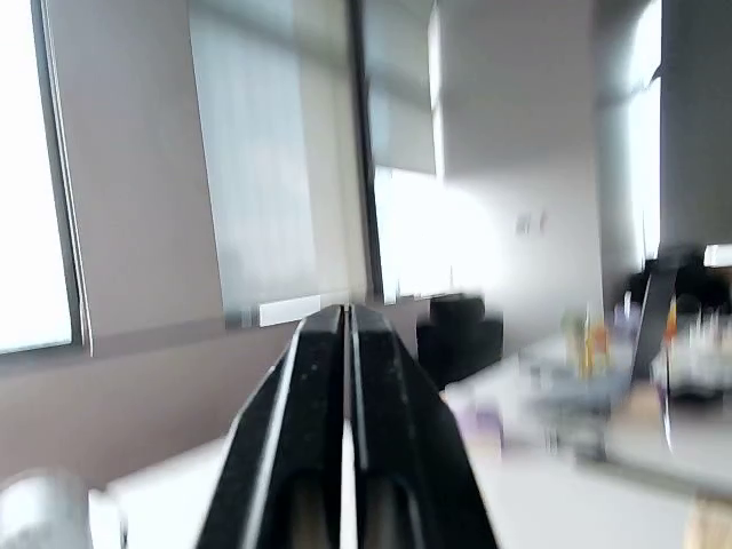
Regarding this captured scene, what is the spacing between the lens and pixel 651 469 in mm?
512

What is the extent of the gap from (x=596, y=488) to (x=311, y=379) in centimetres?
61.2

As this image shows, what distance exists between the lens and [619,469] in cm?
52.4

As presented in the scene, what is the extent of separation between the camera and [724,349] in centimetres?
87.0

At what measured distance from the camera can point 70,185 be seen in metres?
1.039

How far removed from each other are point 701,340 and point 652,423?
53.2cm

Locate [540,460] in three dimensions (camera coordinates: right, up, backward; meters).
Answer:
(0.301, -0.277, -0.580)

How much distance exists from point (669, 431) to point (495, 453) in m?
0.299

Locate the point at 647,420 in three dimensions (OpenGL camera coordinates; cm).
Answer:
(53.5, -23.4, -64.3)

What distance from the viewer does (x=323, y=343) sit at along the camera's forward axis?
7.0 cm

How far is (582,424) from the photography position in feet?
2.165

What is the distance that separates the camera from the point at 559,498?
488mm

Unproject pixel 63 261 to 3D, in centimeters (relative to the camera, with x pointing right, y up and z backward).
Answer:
(-88.2, 9.8, -103.3)

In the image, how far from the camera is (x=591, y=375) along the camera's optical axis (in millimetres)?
792

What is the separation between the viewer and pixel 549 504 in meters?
0.479
